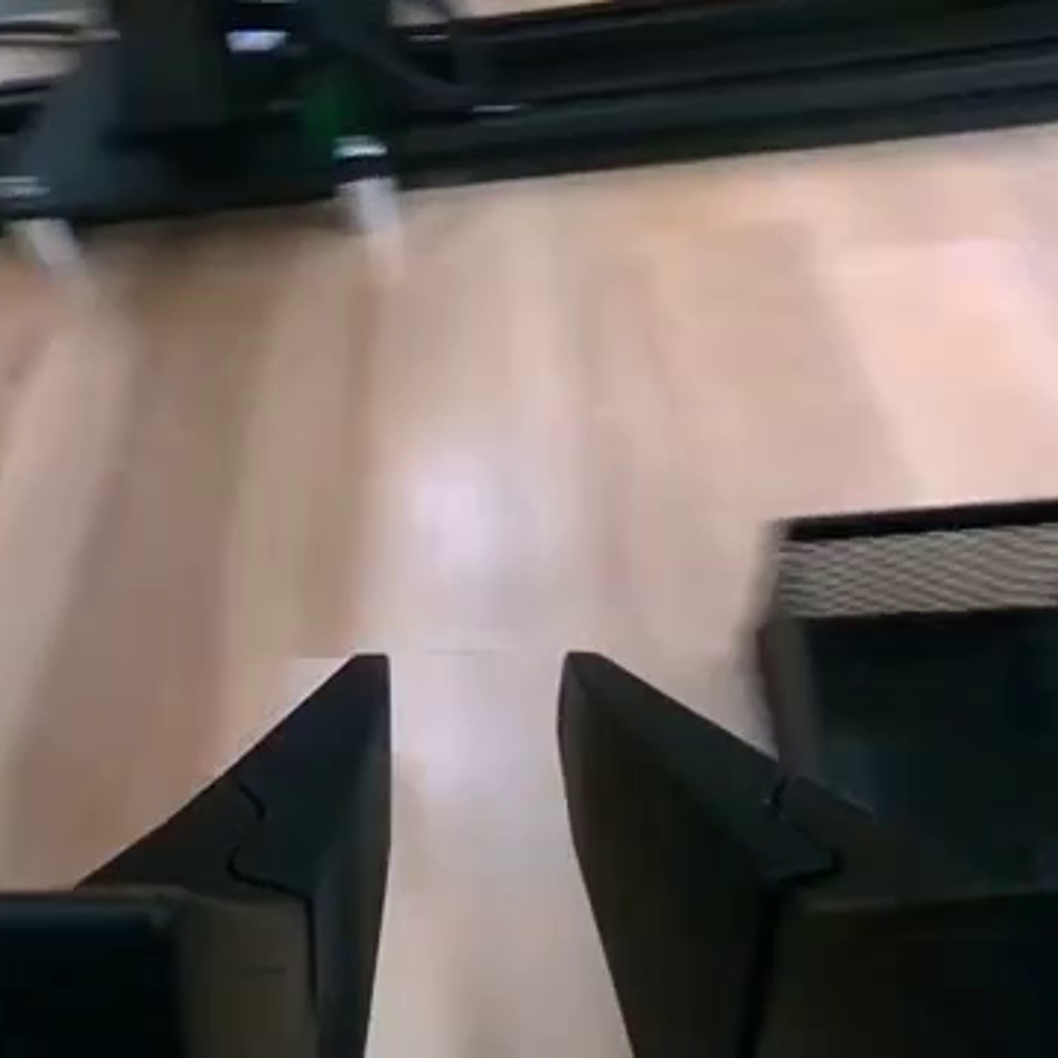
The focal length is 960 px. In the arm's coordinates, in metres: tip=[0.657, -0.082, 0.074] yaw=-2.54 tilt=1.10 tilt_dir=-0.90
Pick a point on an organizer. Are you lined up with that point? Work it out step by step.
Organizer: pixel (965, 692)
Going straight down, the gripper lands at: (509, 917)
Error right in the image ~ 0.083 m
Error up in the image ~ 0.033 m
Image right, in the arm's axes = (cos(yaw), sin(yaw)) = (cos(-2.54), sin(-2.54)) = (-0.824, -0.566)
Image up, in the arm's axes = (-sin(yaw), cos(yaw)) = (0.566, -0.824)
Move = error right * image right + error up * image up = 0.083 * (-0.824, -0.566) + 0.033 * (0.566, -0.824) = (-0.050, -0.074) m
New position = tip + move = (0.657, -0.082) + (-0.050, -0.074) = (0.607, -0.156) m
Distance to move = sqrt((-0.050)**2 + (-0.074)**2) = 0.089 m
Lined up (within 0.02 m)? 0.089 >= 0.02, so no
